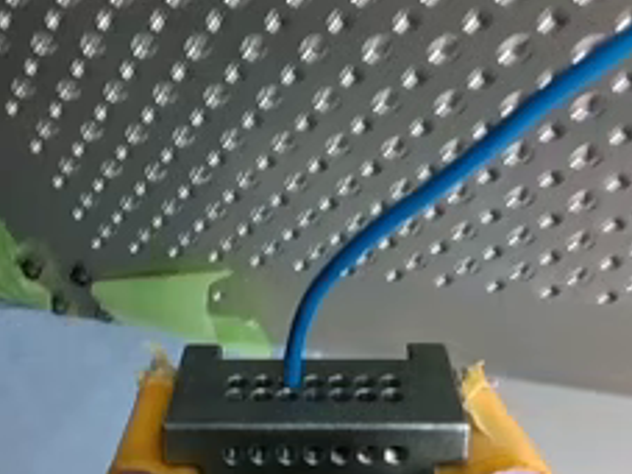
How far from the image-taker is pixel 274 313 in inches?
15.35

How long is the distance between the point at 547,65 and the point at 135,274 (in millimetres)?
227

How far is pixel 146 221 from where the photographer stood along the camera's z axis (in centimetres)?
36.2

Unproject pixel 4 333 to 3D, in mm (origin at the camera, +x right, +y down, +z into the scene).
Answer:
(-180, 56, 479)

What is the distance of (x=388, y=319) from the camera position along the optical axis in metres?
0.366

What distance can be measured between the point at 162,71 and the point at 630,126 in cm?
15.2

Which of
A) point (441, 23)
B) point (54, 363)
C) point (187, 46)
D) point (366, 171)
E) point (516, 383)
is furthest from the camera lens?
point (54, 363)

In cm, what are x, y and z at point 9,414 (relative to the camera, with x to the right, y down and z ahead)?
(-19.8, 11.4, 53.4)

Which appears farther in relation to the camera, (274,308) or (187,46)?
(274,308)

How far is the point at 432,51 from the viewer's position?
0.253 m

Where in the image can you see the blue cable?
(541, 104)

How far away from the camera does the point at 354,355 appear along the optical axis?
0.408m

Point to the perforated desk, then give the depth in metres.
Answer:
(123, 93), 0.308 metres

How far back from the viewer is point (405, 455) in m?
0.109

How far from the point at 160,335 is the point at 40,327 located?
8.4 cm

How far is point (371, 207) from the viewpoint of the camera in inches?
12.36

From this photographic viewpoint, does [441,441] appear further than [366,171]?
No

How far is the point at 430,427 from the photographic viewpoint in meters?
0.108

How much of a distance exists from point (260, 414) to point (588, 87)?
0.577 ft
